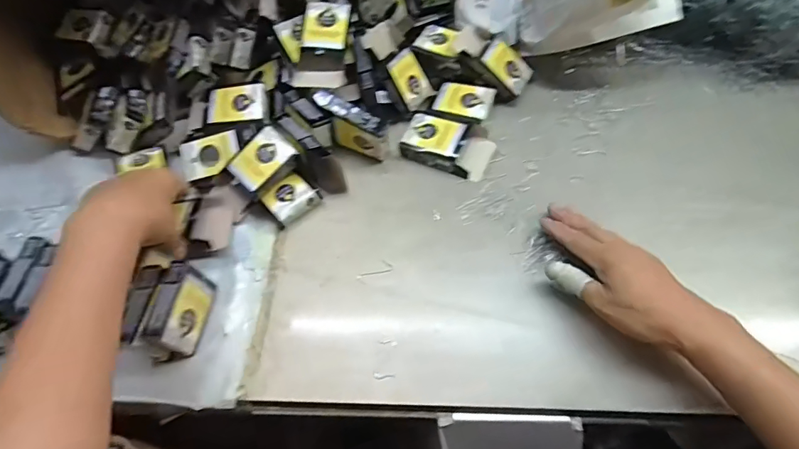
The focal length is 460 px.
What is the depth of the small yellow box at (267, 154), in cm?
49.4
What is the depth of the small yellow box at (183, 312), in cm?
41.8
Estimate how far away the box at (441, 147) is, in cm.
51.8
